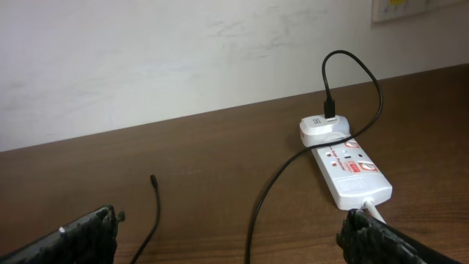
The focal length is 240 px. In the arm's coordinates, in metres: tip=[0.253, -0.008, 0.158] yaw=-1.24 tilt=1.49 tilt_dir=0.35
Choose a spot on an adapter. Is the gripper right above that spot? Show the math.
Adapter: at (359, 185)
Going straight down, the gripper lands: below the picture
Gap right in the picture ≈ 0.123 m
Gap up in the picture ≈ 0.151 m
Picture right, in the arm's axes = (cos(yaw), sin(yaw)) = (cos(-1.24), sin(-1.24)) = (0.325, -0.946)
Picture up, in the arm's axes = (-sin(yaw), cos(yaw)) = (0.946, 0.325)
Move = gap right × picture right + gap up × picture up = 0.123 × (0.325, -0.946) + 0.151 × (0.946, 0.325) = (0.183, -0.067) m
New position = tip + move = (0.253, -0.008) + (0.183, -0.067) = (0.436, -0.075) m
Length of the move = √(0.183² + (-0.067)²) = 0.195 m
Lined up (within 0.02 m)? 0.195 ≥ 0.02, so no
